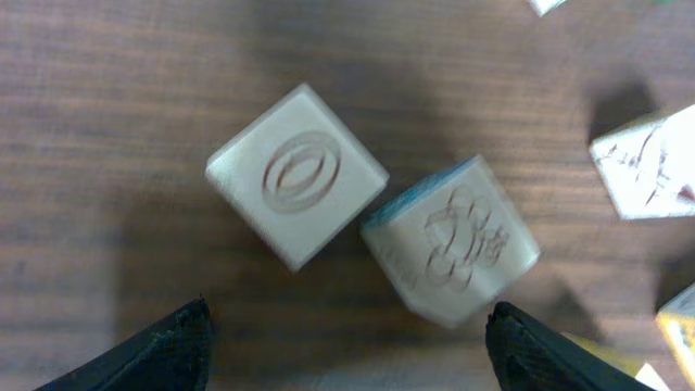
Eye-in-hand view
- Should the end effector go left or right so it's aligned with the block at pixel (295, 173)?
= left
